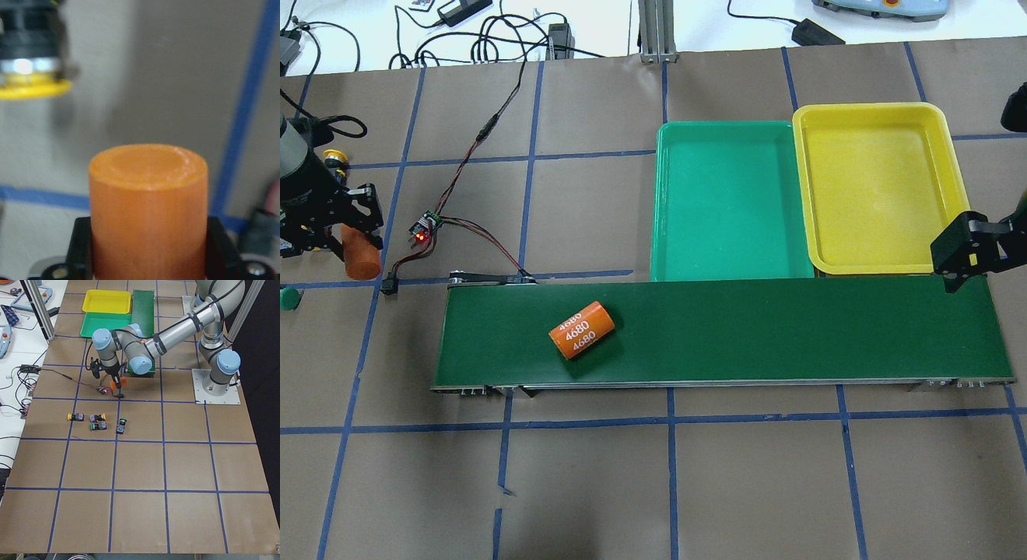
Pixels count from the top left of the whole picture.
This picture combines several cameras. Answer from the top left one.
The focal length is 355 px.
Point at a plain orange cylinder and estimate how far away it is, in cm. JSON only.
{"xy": [148, 193], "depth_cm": 10.9}
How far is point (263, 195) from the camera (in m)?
0.215
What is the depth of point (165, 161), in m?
0.129
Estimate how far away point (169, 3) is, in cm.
18.5
